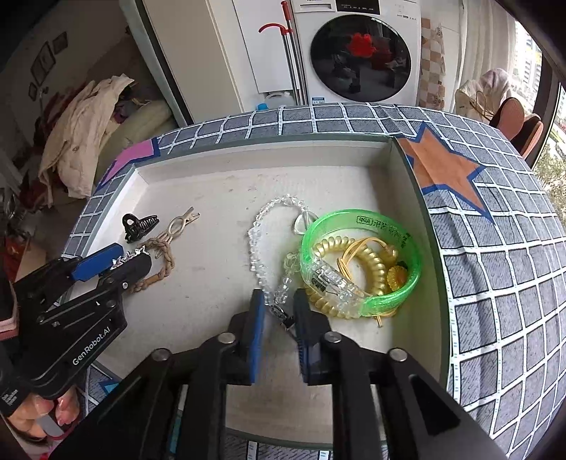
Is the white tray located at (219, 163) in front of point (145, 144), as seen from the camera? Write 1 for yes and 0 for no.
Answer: 1
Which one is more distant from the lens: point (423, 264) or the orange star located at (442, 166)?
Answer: The orange star located at (442, 166) lies farther out.
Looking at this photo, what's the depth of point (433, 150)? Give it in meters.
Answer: It's 0.18 m away.
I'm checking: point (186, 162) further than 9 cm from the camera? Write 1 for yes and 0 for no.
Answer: 1
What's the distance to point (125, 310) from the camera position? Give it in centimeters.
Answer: 15 cm from the camera.
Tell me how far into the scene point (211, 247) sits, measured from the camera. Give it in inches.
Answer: Close to 6 in.
